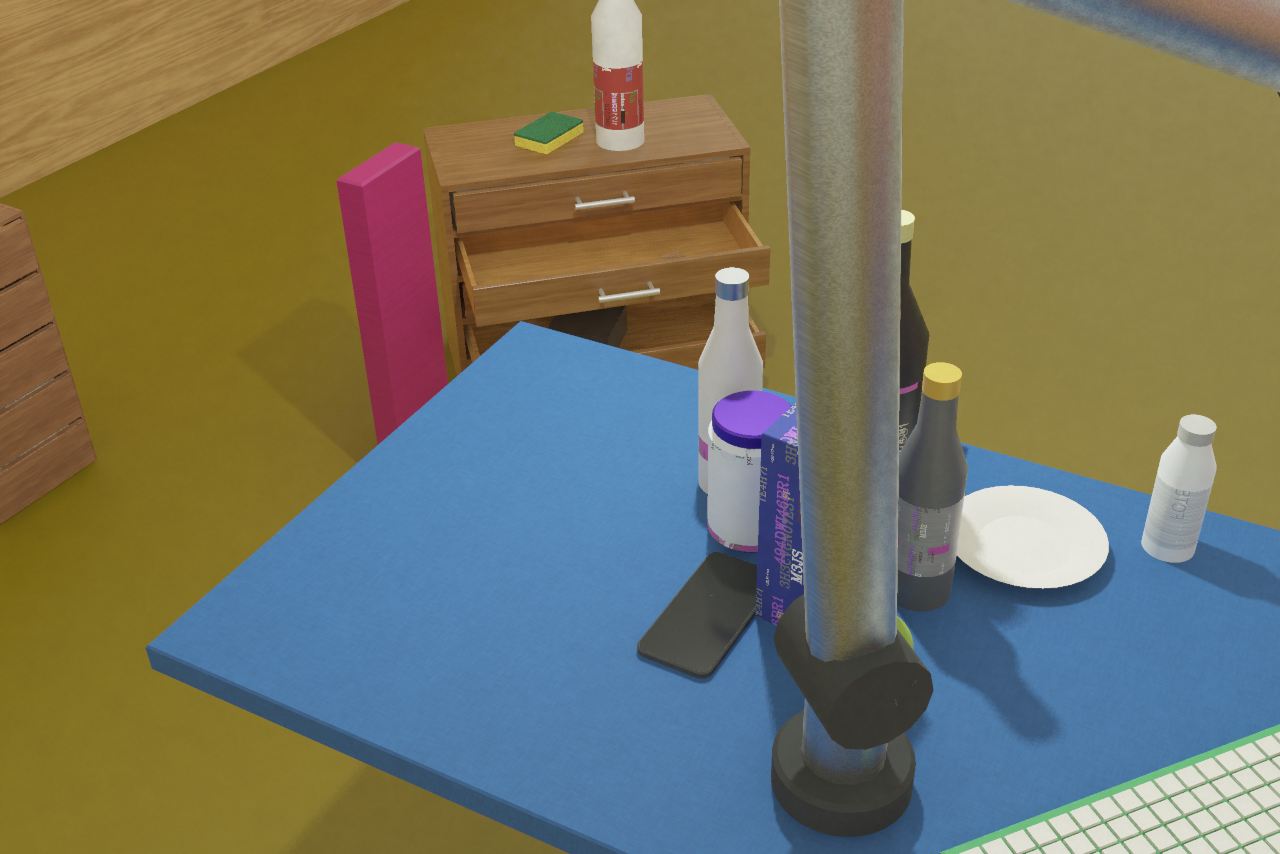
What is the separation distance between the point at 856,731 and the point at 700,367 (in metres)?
0.435

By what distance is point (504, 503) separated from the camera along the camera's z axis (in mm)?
1408

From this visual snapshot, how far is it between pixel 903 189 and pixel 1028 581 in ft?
7.651

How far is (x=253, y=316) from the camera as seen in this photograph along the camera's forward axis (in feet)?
10.052

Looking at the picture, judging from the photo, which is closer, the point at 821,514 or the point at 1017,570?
the point at 821,514

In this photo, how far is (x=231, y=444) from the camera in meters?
2.688

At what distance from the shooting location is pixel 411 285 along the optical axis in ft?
7.855

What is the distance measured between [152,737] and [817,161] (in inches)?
65.33

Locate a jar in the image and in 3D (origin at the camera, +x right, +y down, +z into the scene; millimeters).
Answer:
(738, 465), at (87, 34, 1278)

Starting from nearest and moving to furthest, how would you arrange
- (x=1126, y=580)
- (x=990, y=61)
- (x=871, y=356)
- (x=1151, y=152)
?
(x=871, y=356), (x=1126, y=580), (x=1151, y=152), (x=990, y=61)

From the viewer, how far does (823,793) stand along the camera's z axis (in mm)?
1065

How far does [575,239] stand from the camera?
2.709 m

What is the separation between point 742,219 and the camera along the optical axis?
263.7cm

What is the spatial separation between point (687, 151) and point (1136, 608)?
152.5 cm

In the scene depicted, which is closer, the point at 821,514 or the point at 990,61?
the point at 821,514

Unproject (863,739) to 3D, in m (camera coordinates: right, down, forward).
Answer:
(0.158, 0.220, 1.022)

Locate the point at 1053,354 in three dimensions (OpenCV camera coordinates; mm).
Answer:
(821, -144, 2878)

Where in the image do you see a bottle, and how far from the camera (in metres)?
(1181, 492), 1.273 metres

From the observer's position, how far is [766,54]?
13.817 ft
